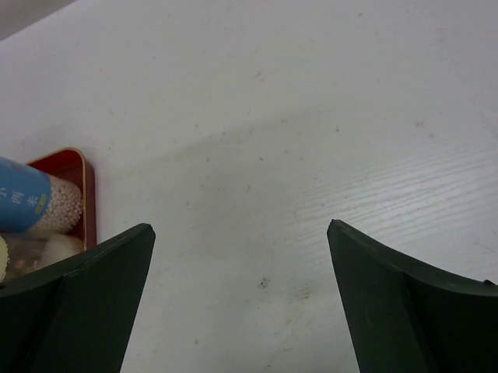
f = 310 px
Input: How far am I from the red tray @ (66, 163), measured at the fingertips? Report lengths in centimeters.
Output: The red tray is 26.7 cm away.
